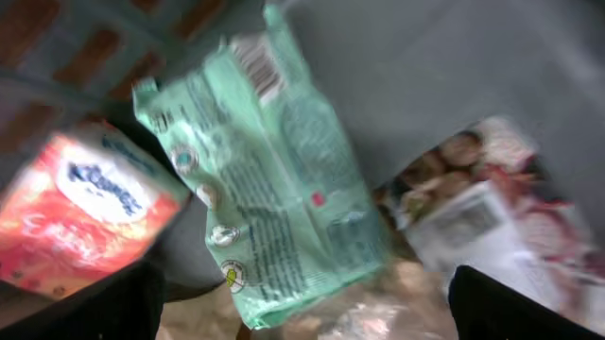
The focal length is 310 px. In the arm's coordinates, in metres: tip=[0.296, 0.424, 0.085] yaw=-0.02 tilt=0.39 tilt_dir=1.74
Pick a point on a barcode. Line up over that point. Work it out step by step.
Barcode: at (250, 50)
Spot straight below the gripper: (310, 231)
Offset right in the image ≈ -0.026 m
Offset up in the image ≈ 0.083 m
Image right, in the arm's axes = (cos(yaw), sin(yaw)) = (cos(-0.02), sin(-0.02)) = (1.000, -0.020)
Image up, in the arm's axes = (-sin(yaw), cos(yaw)) = (0.020, 1.000)
Move = offset right × image right + offset up × image up = -0.026 × (1.000, -0.020) + 0.083 × (0.020, 1.000) = (-0.024, 0.084) m
Goal = tip + move = (0.296, 0.424) + (-0.024, 0.084) = (0.272, 0.508) m
Distance to move = √((-0.024)² + 0.084²) = 0.087 m
Lined up before the move (within 0.02 m)? 0.087 ≥ 0.02, so no
